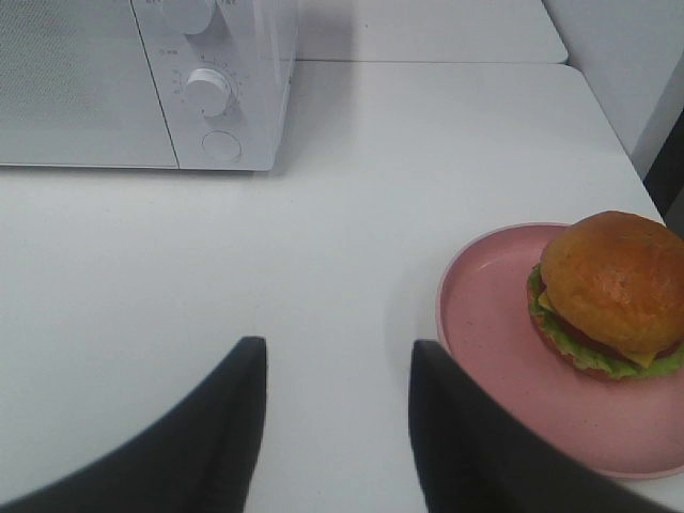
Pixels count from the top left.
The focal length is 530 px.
[request] Measure the straight-line distance from the burger at pixel x=618, y=280 to the plate at pixel x=485, y=322. [centimetres]
[reply] 10.8 centimeters.
[request] Which has more distance from the camera: the burger at pixel x=618, y=280 or the plate at pixel x=485, y=322?
[reply] The plate.
[request] Checking: how far is pixel x=245, y=16 from pixel x=316, y=364 (centimetres)?
[reply] 26.9 centimeters.
[request] Depth order question: does pixel x=92, y=486 come after pixel x=381, y=377 going away from the camera?
[reply] No.
[request] Checking: how far is pixel x=245, y=16 from my camera right now (centimetres)?
[reply] 41.2 centimeters.
[request] Estimate the camera's range to pixel x=316, y=364. [centimetres]
[reply] 39.3 centimeters.
[request] How far does the camera sit from pixel x=236, y=143 (centimetres)?
[reply] 50.4 centimeters.
[request] Is pixel x=312, y=344 or is pixel x=637, y=208 the farther one from the camera?
[reply] Pixel x=637, y=208.
